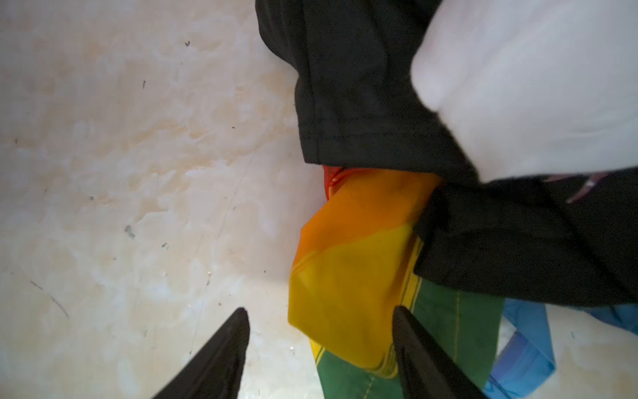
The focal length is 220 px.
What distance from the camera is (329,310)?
0.348 feet

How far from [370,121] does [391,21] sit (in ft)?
0.112

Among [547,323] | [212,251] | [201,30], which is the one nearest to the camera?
[547,323]

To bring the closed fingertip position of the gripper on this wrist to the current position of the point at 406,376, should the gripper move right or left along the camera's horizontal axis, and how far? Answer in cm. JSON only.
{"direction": "right", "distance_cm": 3.2}

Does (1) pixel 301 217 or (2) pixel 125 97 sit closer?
(1) pixel 301 217

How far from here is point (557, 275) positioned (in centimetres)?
9.5

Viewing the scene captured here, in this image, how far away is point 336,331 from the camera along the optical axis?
0.346ft

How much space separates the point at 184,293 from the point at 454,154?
0.586ft

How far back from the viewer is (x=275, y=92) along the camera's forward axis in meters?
0.166

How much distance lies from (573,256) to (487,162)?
6.2 cm

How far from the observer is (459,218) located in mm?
93

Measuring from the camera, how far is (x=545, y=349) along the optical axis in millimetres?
111

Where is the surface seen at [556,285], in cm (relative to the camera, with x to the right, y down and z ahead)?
(10.1, 3.6, 9.7)

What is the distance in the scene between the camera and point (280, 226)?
151 mm

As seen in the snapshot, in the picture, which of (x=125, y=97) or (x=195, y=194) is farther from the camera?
(x=125, y=97)

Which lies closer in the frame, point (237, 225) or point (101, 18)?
point (237, 225)

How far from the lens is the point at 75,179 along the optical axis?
0.594ft

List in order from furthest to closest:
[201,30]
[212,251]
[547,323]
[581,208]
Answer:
1. [201,30]
2. [212,251]
3. [547,323]
4. [581,208]

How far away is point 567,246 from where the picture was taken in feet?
0.302

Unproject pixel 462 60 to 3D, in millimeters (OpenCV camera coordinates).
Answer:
(41, -37, 65)

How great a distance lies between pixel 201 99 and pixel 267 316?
0.158 metres

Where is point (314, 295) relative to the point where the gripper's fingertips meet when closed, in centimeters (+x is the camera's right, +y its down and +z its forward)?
(-0.3, -0.6, 1.2)

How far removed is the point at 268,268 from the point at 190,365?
3.32 inches

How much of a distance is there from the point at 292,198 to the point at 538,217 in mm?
124

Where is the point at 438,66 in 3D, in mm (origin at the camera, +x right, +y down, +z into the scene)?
(36, -38, 70)

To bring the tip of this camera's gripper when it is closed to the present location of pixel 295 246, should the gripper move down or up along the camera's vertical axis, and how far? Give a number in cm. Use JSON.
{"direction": "up", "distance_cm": 1.8}

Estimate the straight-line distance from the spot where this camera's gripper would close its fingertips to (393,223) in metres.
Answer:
0.054
